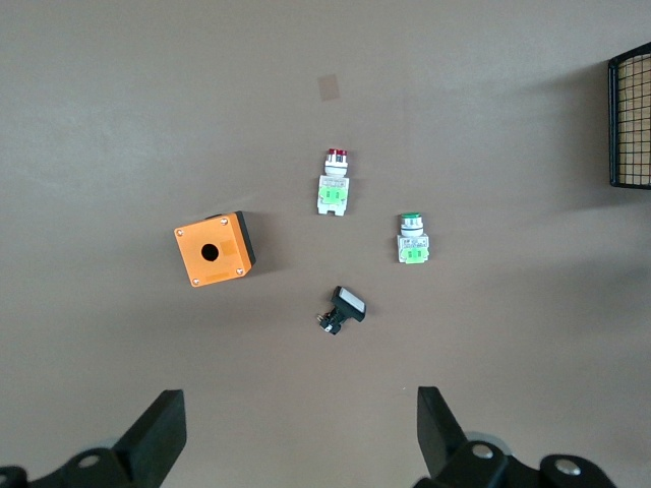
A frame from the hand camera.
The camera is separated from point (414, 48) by 19 inches.
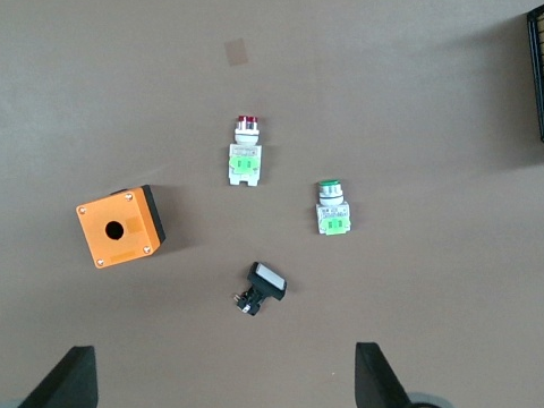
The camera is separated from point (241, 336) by 23 inches.
